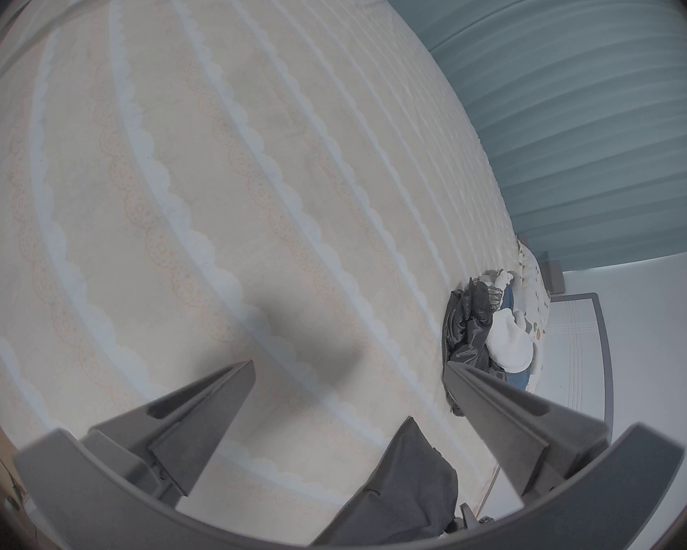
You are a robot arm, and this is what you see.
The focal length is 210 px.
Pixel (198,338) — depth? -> About 10.8 centimeters.
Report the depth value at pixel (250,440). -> About 11.6 centimeters.
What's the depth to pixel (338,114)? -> Estimated at 19.6 centimeters.
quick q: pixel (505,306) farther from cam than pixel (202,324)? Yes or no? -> Yes
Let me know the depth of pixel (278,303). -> 14.2 centimeters or so.
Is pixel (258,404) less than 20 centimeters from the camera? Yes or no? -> Yes
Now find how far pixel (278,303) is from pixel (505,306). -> Roughly 37.0 centimeters in a straight line.
